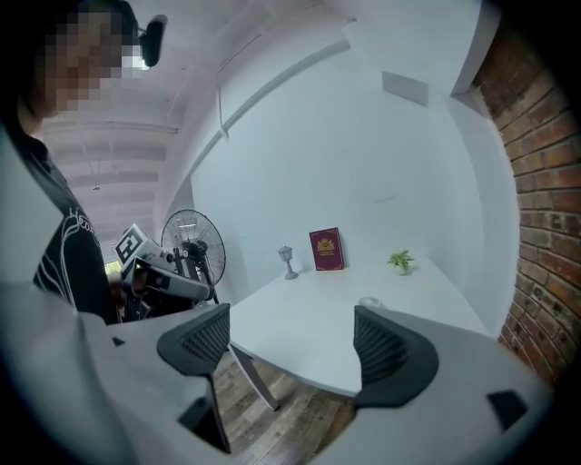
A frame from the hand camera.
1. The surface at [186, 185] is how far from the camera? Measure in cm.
176.0 cm
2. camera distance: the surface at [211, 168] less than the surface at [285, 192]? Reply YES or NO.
NO
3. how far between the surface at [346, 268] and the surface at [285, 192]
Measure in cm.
56.5 cm
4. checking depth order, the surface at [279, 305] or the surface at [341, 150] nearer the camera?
The surface at [279, 305]
